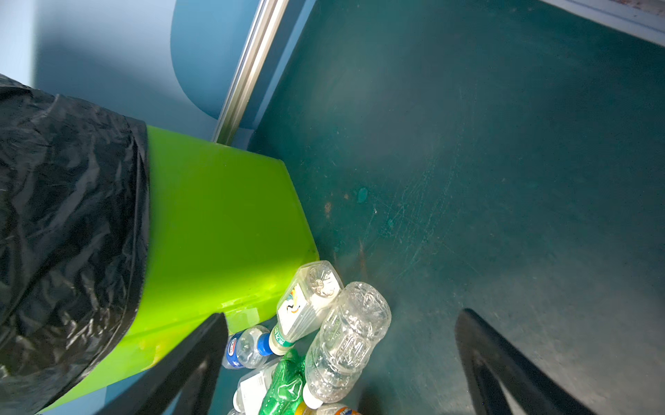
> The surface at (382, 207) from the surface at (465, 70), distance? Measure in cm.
Somewhere around 15.7 cm.
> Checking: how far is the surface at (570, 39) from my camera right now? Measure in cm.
I'd estimate 17.7 cm.
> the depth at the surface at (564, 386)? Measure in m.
Estimated at 0.167 m.
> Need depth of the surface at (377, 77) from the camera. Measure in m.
Around 0.307 m.
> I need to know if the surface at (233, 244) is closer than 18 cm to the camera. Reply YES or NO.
NO.
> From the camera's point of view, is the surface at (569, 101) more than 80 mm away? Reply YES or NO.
YES.
